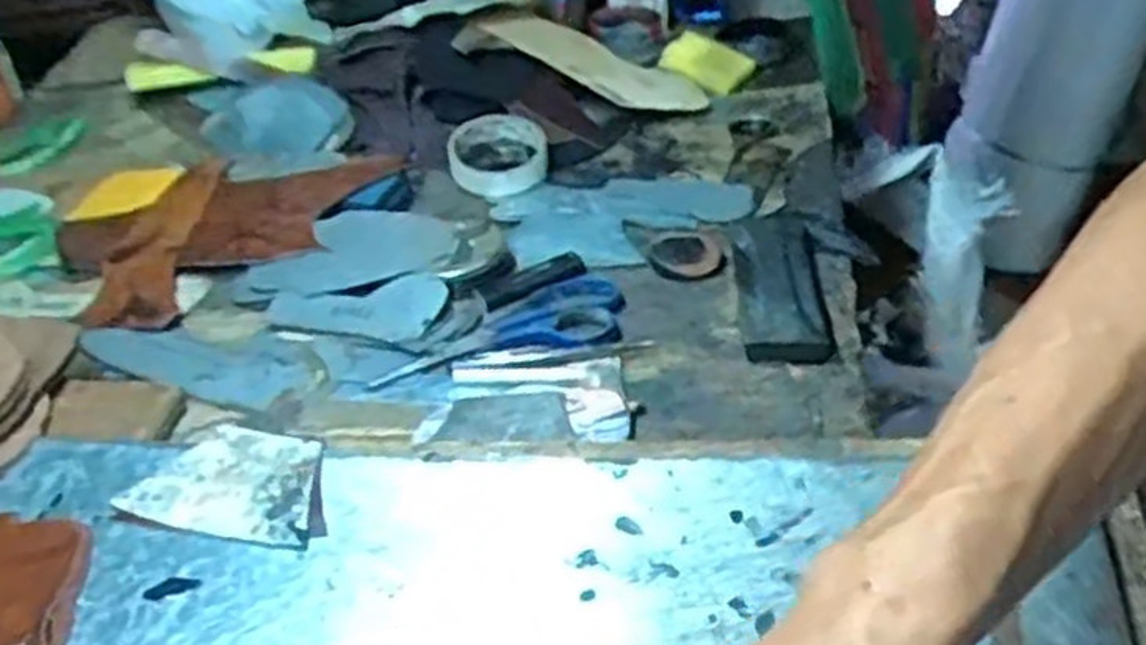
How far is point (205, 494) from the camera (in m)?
0.574
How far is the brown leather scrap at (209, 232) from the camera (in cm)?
84.5
